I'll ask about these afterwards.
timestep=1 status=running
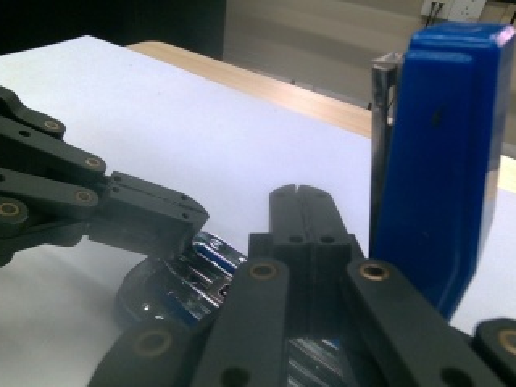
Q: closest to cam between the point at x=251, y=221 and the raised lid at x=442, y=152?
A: The raised lid at x=442, y=152.
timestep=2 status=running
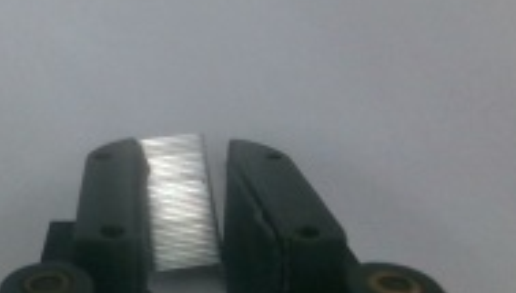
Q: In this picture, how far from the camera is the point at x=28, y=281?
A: Roughly 65 mm.
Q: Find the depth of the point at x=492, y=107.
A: Roughly 128 mm.
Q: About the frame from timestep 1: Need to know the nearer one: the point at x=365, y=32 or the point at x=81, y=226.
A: The point at x=81, y=226.
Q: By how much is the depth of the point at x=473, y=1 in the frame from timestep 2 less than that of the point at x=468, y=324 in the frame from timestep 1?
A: 28 mm.
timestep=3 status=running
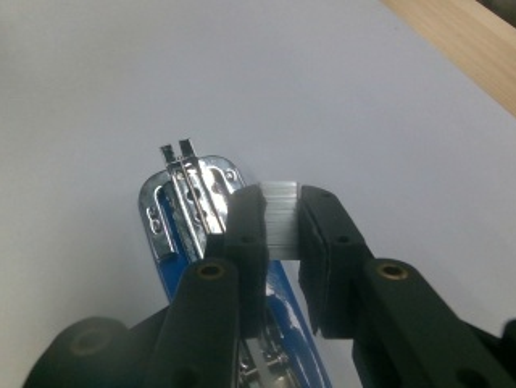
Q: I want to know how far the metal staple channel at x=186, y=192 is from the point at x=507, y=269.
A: Roughly 162 mm.
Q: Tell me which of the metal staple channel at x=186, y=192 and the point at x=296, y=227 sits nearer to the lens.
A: The point at x=296, y=227.
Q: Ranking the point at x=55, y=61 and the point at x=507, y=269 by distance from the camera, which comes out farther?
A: The point at x=55, y=61.
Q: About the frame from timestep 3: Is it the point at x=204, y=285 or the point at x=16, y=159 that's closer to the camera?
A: The point at x=204, y=285.
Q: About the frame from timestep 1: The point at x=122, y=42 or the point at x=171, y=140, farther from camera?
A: The point at x=122, y=42.
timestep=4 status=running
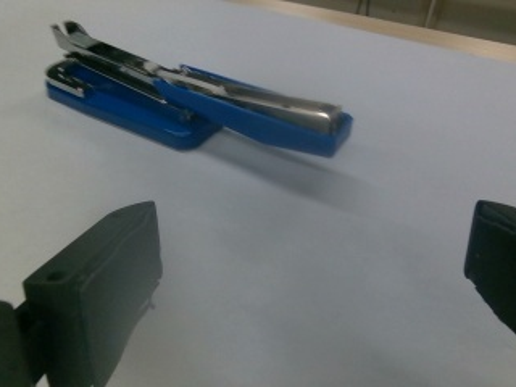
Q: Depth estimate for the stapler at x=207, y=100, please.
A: Roughly 189 mm.
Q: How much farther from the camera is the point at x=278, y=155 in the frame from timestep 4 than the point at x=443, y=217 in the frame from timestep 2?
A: 82 mm.
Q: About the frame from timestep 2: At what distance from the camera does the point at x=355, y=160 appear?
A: Roughly 121 mm.
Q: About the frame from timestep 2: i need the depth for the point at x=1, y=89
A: Roughly 111 mm.
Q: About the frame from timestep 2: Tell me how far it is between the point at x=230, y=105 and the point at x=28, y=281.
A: Roughly 62 mm.
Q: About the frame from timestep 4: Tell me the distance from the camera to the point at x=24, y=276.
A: Roughly 154 mm.
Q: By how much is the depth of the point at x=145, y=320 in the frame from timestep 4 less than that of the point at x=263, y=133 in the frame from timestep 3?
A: 79 mm.
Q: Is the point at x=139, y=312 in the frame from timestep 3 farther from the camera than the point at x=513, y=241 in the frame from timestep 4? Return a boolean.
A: True
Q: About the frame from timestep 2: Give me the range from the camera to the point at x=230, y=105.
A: Roughly 119 mm.
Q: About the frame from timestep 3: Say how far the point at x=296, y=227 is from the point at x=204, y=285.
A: Roughly 36 mm.
